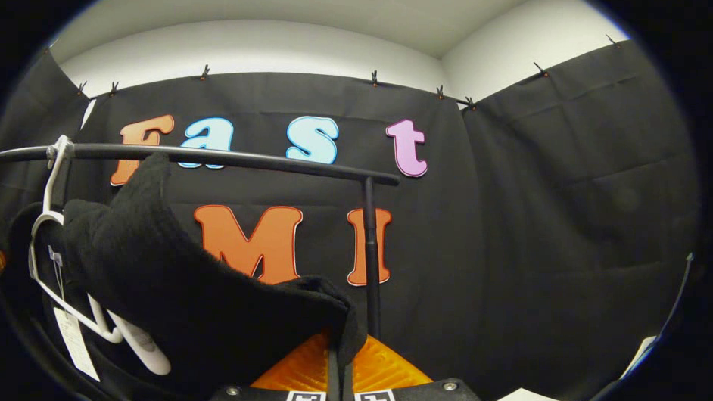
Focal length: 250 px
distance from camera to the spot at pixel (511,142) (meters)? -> 0.911 metres.
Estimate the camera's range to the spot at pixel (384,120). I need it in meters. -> 1.027 metres.
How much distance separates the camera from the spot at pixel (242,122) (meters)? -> 0.865 metres.
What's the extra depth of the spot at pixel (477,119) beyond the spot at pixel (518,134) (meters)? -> 0.227 metres.
